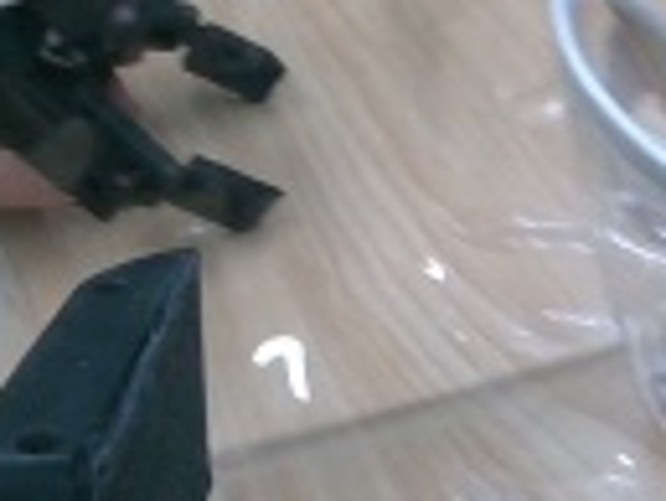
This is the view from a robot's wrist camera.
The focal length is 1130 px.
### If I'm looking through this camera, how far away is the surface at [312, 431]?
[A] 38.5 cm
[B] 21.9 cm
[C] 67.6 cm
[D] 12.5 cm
[A]

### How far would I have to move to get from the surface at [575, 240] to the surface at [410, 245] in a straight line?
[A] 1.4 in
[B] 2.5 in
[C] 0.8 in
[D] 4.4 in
[B]

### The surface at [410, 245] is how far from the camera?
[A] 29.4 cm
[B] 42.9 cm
[B]

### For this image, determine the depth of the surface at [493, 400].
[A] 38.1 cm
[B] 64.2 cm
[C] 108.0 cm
[A]

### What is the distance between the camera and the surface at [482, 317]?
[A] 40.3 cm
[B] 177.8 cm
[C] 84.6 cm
[A]

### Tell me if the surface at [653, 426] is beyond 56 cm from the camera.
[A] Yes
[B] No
[B]

